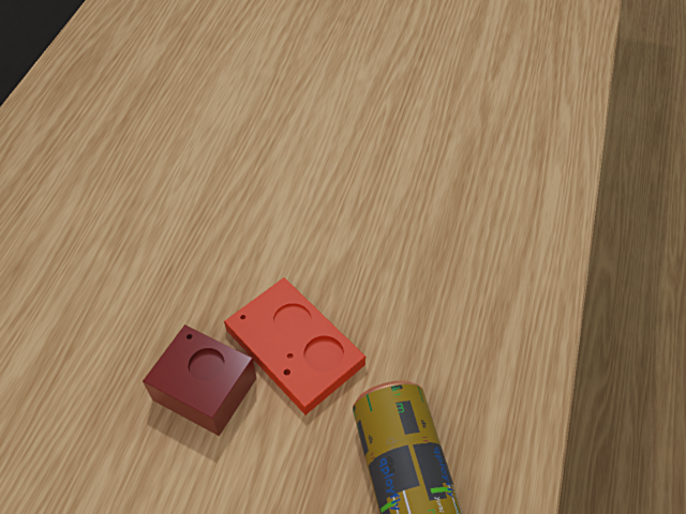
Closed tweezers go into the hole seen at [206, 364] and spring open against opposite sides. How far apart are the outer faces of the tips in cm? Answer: Around 2.7 cm.
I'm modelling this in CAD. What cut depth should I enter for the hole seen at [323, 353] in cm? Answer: Around 0.5 cm.
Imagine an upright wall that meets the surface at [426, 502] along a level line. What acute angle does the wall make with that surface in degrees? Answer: Around 88°.
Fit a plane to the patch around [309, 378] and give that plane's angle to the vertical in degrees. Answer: Around 90°.
